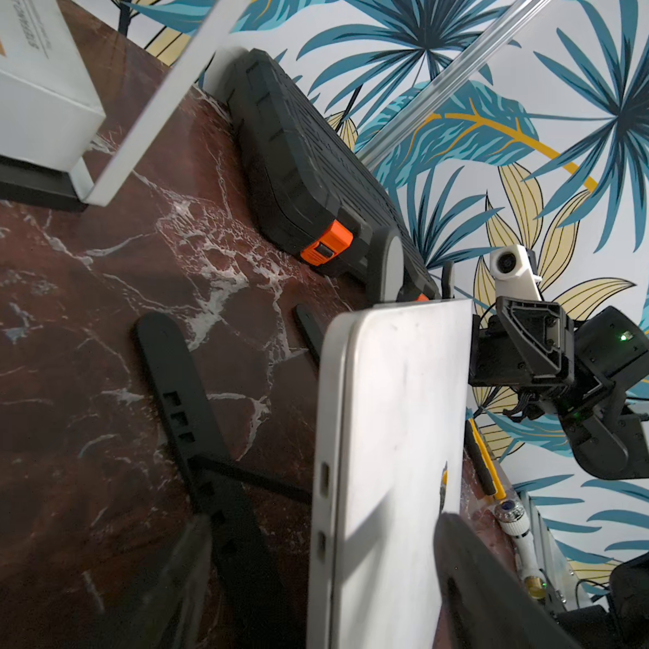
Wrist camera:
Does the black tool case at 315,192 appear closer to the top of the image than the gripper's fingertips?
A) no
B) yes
B
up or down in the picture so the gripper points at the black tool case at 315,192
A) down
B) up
B
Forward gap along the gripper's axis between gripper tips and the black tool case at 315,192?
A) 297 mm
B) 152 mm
A
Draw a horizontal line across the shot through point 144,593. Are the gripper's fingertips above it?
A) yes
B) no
A
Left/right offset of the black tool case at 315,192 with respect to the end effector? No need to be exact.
4 mm to the left
